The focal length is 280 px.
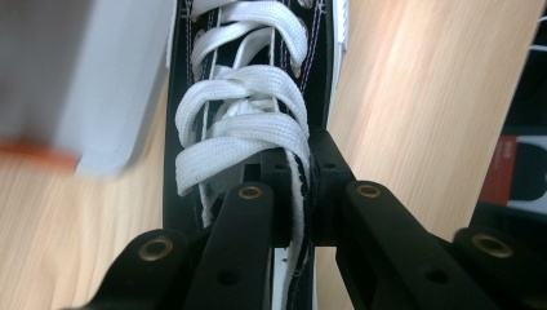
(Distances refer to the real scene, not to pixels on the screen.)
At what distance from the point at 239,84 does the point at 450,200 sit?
0.16 m

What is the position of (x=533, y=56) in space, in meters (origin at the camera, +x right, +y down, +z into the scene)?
(0.177, -0.068, 0.190)

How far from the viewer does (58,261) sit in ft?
0.62

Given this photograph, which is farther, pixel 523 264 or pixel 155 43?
pixel 155 43

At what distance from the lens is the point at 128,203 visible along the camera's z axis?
0.19m

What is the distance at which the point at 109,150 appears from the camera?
17.7 cm

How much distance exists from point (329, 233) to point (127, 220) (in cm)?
15.3

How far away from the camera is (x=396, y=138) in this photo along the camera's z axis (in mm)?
180

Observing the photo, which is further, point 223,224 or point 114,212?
point 114,212

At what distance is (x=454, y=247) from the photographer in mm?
62

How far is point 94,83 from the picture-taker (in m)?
0.18

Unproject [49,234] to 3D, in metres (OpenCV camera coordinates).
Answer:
(-0.152, 0.054, 0.188)

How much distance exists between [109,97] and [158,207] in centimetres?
7.7

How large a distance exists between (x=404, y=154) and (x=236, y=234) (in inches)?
5.92

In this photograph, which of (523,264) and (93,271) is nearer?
(523,264)

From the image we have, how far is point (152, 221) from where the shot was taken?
0.19 meters

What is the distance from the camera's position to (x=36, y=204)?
0.616 feet
